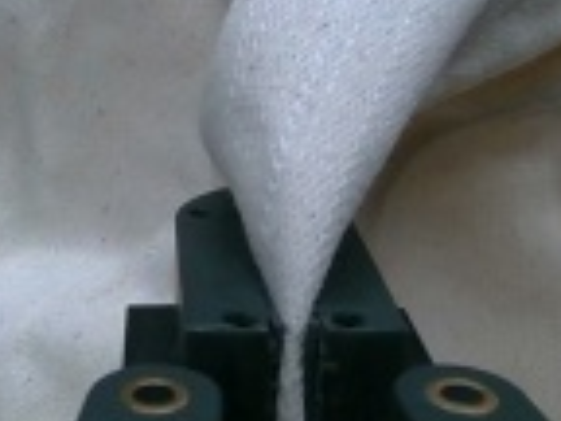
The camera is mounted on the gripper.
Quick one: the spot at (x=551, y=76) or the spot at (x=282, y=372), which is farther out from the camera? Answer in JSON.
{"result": "spot at (x=551, y=76)"}
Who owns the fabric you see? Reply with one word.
Unknown.
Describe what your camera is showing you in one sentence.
A dark gripper is pinching a piece of pale grey-white fabric, with beige cloth in the background.
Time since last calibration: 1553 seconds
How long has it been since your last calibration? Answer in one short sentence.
It has been 1553 seconds since my last calibration.
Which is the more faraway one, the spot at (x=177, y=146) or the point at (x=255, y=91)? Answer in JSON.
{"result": "spot at (x=177, y=146)"}
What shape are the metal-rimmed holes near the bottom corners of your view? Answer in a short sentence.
They are round.
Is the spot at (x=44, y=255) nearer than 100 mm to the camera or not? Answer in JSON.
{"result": false}
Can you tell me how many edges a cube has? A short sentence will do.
A cube has 12 edges.
